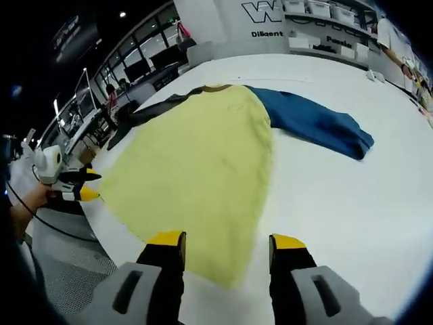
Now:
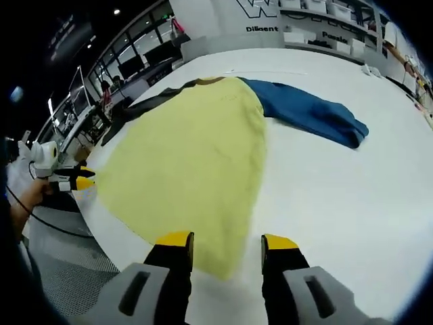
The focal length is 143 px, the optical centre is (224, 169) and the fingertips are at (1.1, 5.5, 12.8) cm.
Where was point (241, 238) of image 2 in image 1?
[246, 249]
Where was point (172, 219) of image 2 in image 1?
[177, 226]
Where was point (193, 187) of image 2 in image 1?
[198, 196]
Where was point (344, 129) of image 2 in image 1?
[349, 140]
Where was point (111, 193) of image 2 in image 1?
[116, 197]
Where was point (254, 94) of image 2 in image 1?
[261, 104]
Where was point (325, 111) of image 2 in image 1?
[331, 122]
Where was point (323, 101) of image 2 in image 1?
[330, 112]
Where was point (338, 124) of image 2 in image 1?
[344, 136]
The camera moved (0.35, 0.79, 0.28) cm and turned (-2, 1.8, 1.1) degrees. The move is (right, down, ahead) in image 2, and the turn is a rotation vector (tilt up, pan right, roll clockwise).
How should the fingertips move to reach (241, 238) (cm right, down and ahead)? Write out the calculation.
In image 1: (246, 249)
Lens distortion: too large to triangulate
Depth ≈ 12.6 cm
Right of the camera ≈ 1.7 cm
Down from the camera ≈ 6.7 cm
From the fingertips = (right, down, depth) - fingertips = (1.7, 6.7, 12.6) - (1.1, 5.5, 12.8) = (0.6, 1.2, -0.2) cm
Between the fingers? maybe
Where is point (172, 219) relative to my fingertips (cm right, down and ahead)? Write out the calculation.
In image 1: (177, 226)
Lens distortion: small
Without the rotation = (177, 226) rotated by (2, -1.8, -1.1) degrees = (174, 222)
Shift in y = 222 - 219 = 3 px, too small to triangulate
Depth ≈ 15.3 cm
Right of the camera ≈ -6.1 cm
Down from the camera ≈ 5.9 cm
From the fingertips = (right, down, depth) - fingertips = (-6.1, 5.9, 15.3) - (1.1, 5.5, 12.8) = (-7.2, 0.4, 2.5) cm
Between the fingers? no
